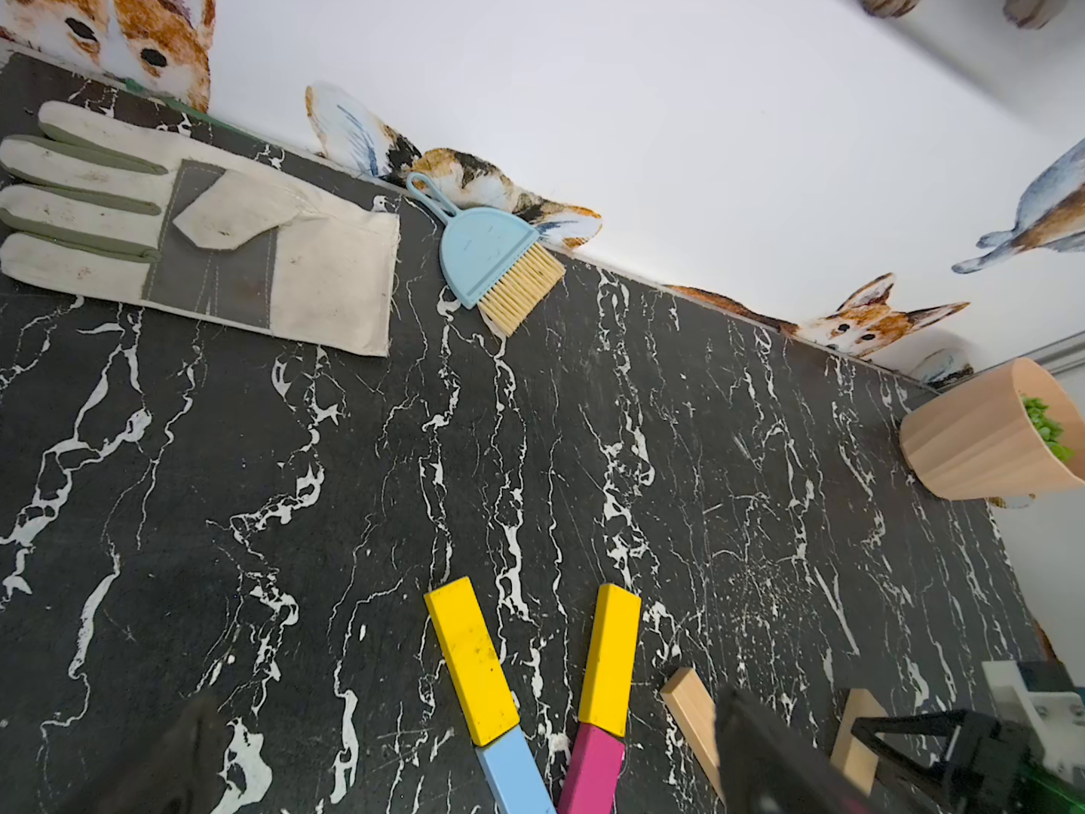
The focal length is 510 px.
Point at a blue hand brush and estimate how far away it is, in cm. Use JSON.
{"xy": [500, 270], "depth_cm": 44.8}
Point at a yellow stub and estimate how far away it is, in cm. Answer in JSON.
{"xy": [470, 654], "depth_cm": 31.6}
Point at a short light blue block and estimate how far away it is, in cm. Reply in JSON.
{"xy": [525, 805], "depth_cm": 29.7}
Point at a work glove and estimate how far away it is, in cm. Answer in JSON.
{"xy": [148, 220], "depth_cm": 34.0}
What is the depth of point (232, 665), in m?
0.279
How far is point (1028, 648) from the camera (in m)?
0.573
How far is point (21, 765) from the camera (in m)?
0.235
